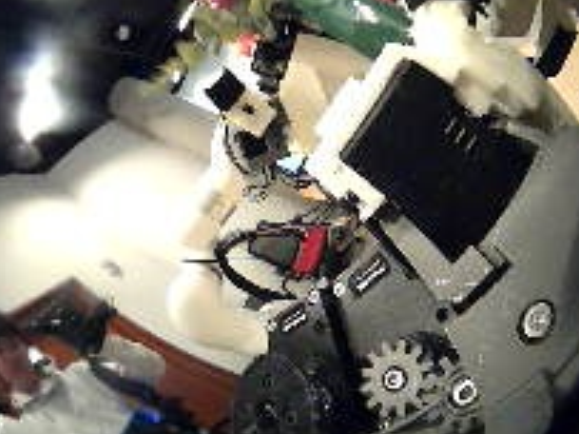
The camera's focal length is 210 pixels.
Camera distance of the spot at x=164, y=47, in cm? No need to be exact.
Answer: 241 cm
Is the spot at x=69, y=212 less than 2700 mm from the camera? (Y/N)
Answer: Y
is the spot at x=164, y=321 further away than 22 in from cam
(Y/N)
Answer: Y
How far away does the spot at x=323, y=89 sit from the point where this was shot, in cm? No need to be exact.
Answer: 15 cm
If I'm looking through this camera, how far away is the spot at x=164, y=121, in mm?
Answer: 2166 mm
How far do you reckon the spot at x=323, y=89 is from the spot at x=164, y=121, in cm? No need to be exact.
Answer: 275 cm
